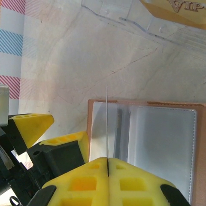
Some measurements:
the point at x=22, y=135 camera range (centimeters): 26
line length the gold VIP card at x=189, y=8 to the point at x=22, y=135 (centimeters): 26
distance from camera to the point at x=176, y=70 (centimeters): 14
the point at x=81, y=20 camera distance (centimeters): 28
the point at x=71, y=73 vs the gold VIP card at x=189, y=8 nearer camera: gold VIP card at x=189, y=8
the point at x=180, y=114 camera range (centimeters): 13
